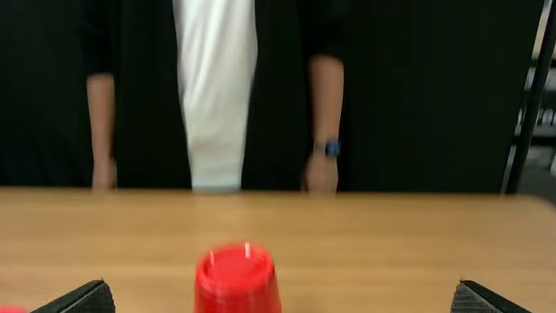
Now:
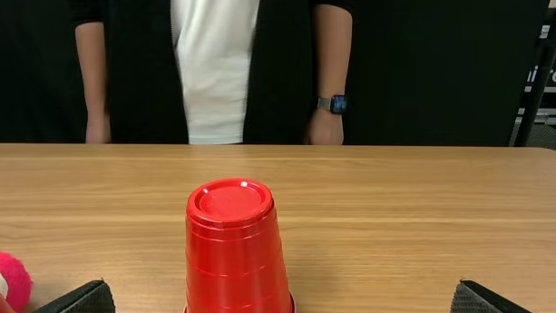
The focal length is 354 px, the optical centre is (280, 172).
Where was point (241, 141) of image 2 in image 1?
[240, 187]
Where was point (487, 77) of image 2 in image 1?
[477, 124]
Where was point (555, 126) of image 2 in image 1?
[547, 168]
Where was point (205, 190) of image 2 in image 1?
[212, 257]
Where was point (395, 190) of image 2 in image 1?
[390, 241]
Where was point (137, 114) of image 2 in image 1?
[142, 161]
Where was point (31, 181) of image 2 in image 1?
[38, 229]
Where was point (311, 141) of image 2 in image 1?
[307, 186]
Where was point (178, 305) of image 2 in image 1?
out of view
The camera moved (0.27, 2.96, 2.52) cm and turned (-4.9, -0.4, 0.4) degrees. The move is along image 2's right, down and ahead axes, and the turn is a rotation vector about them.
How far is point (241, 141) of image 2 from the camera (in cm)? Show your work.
Match in image 1: (240, 187)
Lens distortion: small
With the camera's turn undone = (240, 187) rotated by (4.9, 0.4, -0.4) degrees = (243, 157)
Parallax in y = 157 − 141 = 16 px
Pixels from centre = 157 − 172 = -15 px
Depth = (focal length × move down − pixels from centre × move ahead) / parallax = (354 × 2.96 − (-15) × 2.52) / 16 = (1047.84 − (-37.8)) / 16 = 1085.64 / 16 = 67.9 cm
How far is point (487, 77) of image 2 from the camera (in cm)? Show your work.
Match in image 1: (477, 124)
Lens distortion: small
With the camera's turn undone = (477, 124) rotated by (4.9, 0.4, -0.4) degrees = (483, 91)
Parallax in y = 91 − 77 = 14 px
Pixels from centre = 91 − 172 = -81 px
Depth = (focal length × move down − pixels from centre × move ahead) / parallax = (354 × 2.96 − (-81) × 2.52) / 14 = (1047.84 − (-204.12)) / 14 = 1251.96 / 14 = 89.4 cm
